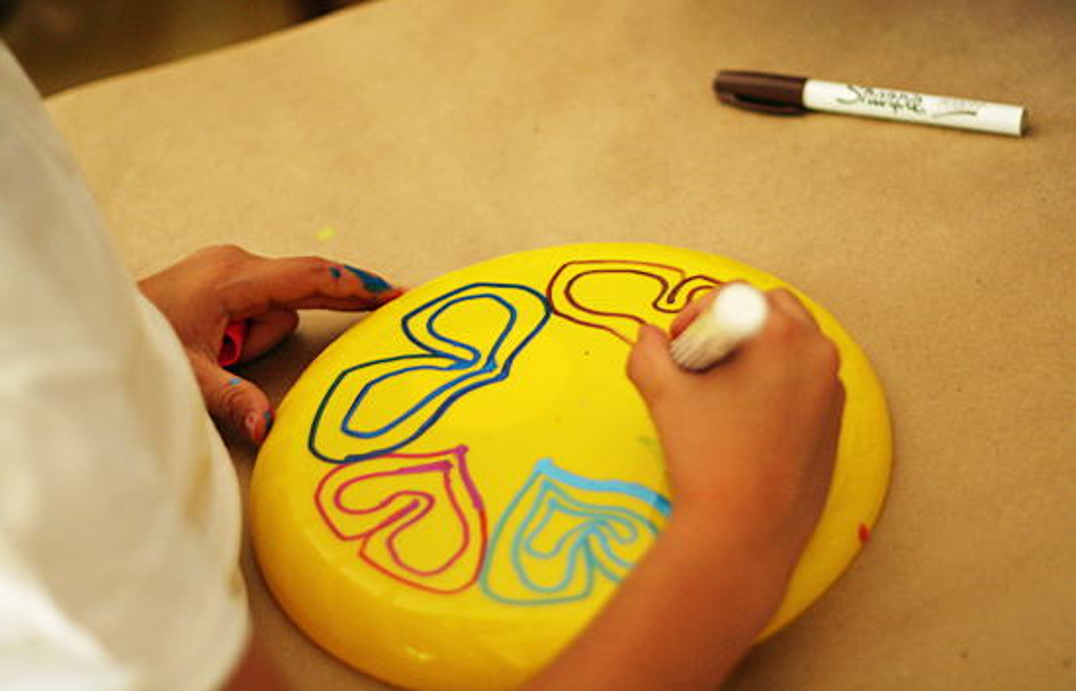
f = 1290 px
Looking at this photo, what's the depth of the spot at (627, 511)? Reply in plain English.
Maybe 14.5 inches.
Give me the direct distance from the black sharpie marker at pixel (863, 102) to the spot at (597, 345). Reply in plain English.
Best guess: 7.6 inches.
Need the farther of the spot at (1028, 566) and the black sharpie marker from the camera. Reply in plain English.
I think the black sharpie marker.
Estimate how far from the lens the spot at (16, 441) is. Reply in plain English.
10.5 inches from the camera.
